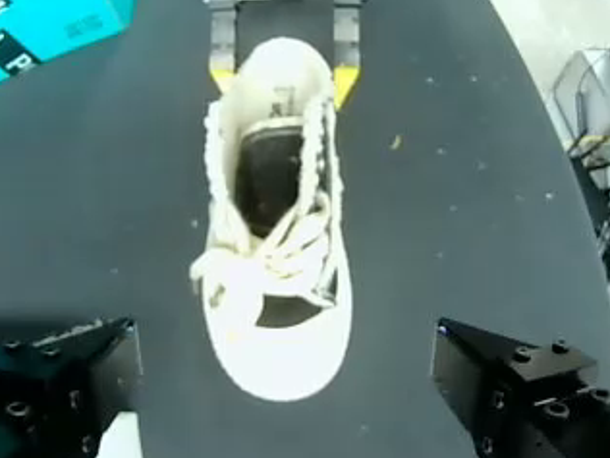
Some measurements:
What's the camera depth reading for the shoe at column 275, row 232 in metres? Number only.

0.220

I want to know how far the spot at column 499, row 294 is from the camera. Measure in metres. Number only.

0.278

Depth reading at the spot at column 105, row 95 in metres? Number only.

0.368

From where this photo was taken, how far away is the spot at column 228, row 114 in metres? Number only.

0.246

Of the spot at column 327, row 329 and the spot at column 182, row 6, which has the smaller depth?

spot at column 327, row 329

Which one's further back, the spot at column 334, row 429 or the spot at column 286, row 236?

spot at column 334, row 429

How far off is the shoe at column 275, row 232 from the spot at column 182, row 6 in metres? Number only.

0.328

